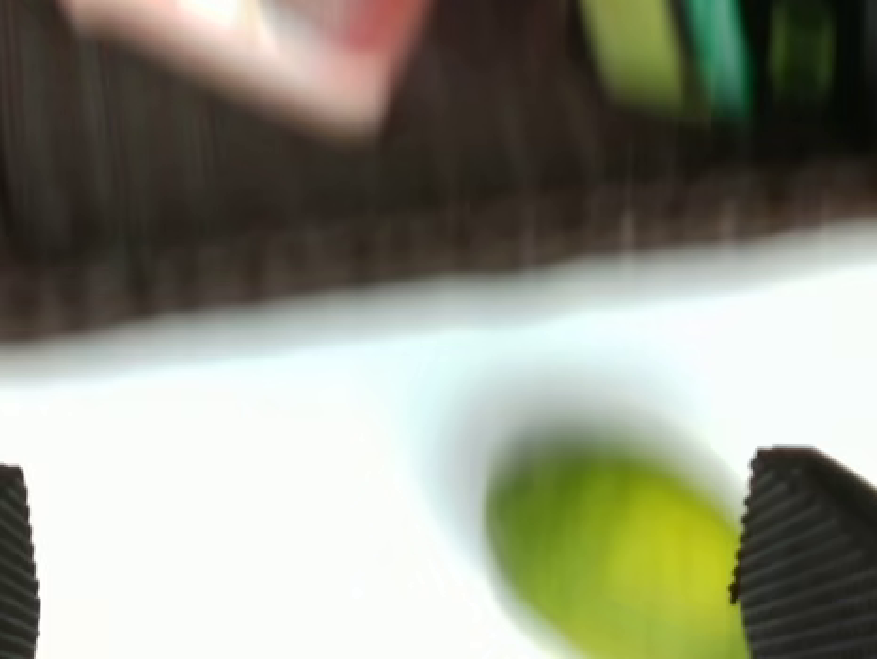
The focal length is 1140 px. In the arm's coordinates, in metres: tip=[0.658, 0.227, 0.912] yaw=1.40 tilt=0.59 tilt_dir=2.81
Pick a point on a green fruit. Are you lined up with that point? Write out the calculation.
Green fruit: pixel (614, 558)
Where the gripper would land: (305, 453)
Error right in the image ≈ 0.065 m
Error up in the image ≈ -0.022 m
Image right, in the arm's axes = (cos(yaw), sin(yaw)) = (cos(1.40), sin(1.40)) = (0.170, 0.985)
Image up, in the arm's axes = (-sin(yaw), cos(yaw)) = (-0.985, 0.170)
Move = error right × image right + error up × image up = 0.065 × (0.170, 0.985) + (-0.022) × (-0.985, 0.170) = (0.033, 0.060) m
Target = tip + move = (0.658, 0.227) + (0.033, 0.060) = (0.691, 0.287) m
Length of the move = √(0.033² + 0.060²) = 0.068 m
Lined up (within 0.02 m)? 0.068 ≥ 0.02, so no
